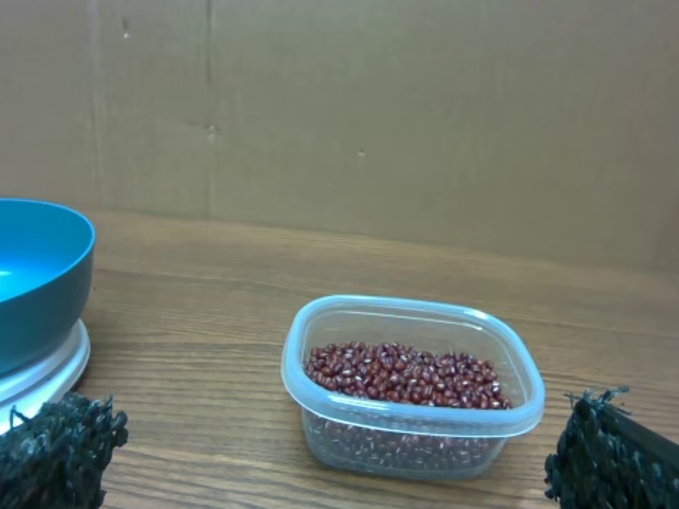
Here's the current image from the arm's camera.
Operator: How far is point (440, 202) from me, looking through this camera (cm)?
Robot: 61.1
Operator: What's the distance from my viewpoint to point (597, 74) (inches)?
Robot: 21.2
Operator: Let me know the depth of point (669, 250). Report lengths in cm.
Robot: 62.4
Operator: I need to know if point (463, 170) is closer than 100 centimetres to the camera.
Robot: yep
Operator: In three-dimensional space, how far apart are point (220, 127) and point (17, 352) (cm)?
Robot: 37.9
